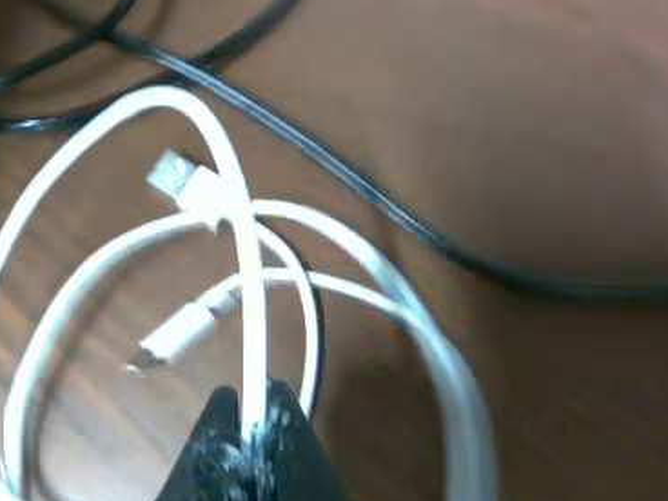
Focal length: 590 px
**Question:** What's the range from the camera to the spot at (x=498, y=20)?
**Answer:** About 205mm.

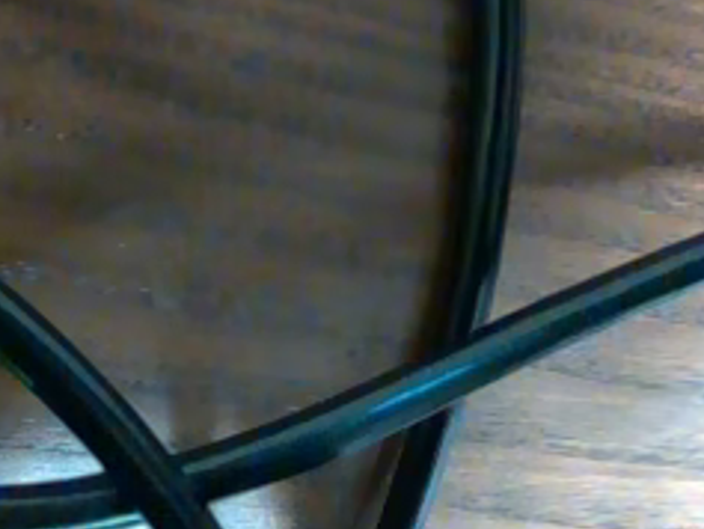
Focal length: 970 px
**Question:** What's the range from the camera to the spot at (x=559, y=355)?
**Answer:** About 105mm.

